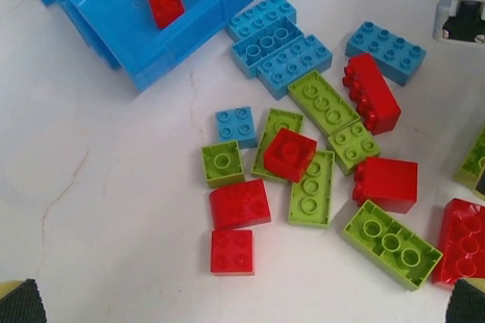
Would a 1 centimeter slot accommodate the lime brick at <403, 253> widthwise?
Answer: No.
